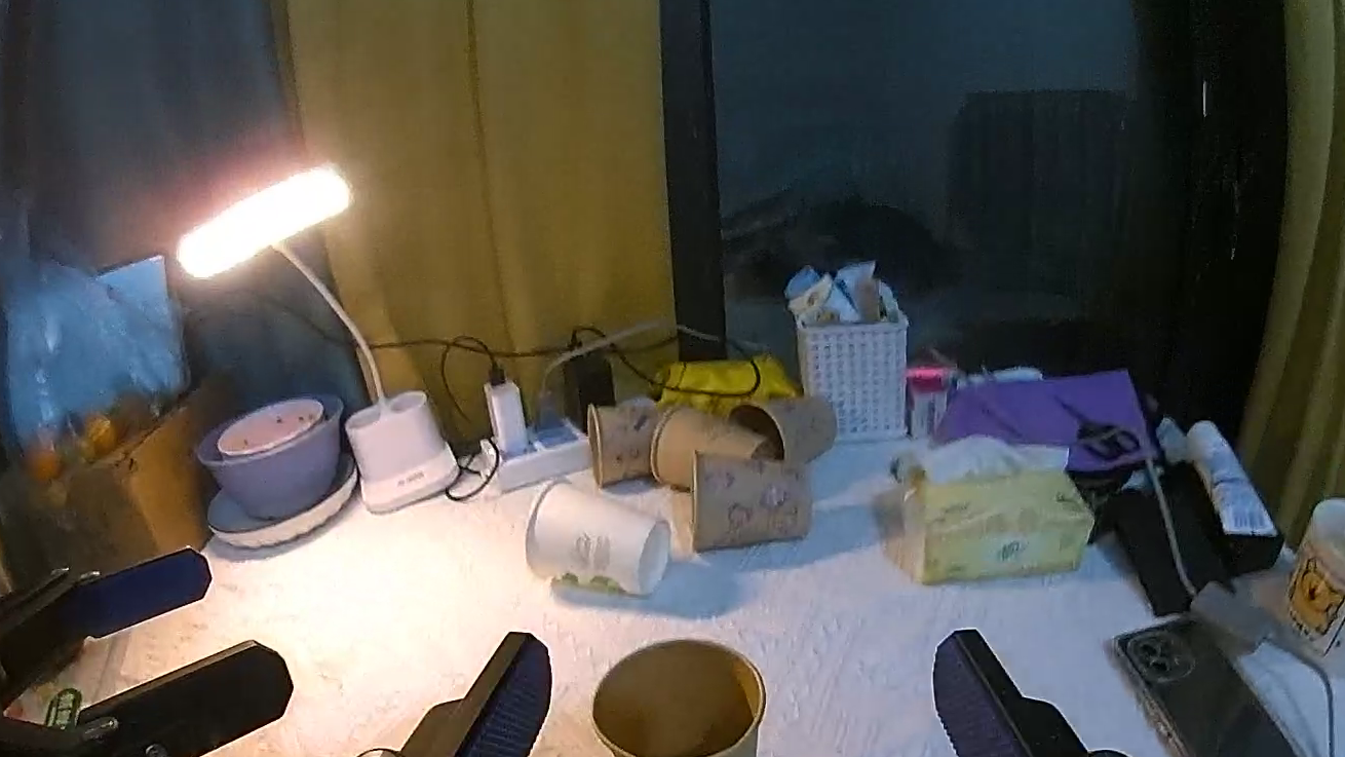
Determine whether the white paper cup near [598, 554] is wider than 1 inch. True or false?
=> true
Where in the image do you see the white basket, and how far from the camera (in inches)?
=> [850, 373], 22 inches
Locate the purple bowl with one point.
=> [277, 453]
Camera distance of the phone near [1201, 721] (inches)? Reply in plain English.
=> Depth: 10 inches.
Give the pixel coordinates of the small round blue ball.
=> I can't see the small round blue ball here.
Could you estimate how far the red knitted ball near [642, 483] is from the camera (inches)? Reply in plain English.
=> I can't answer that: there isn't a red knitted ball in the photo.
